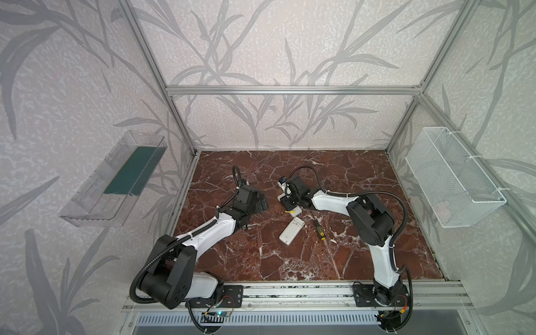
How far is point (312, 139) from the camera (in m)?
1.247
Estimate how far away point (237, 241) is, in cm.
89.6
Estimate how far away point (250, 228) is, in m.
0.935
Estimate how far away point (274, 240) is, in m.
0.898
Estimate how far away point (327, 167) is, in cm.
116.8
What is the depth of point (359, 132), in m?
1.210
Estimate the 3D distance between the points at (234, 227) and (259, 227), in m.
0.329
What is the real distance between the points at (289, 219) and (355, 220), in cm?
44.3
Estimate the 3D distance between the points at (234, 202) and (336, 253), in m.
0.487
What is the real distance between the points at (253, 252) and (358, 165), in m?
0.741
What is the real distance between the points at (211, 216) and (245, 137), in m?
0.499
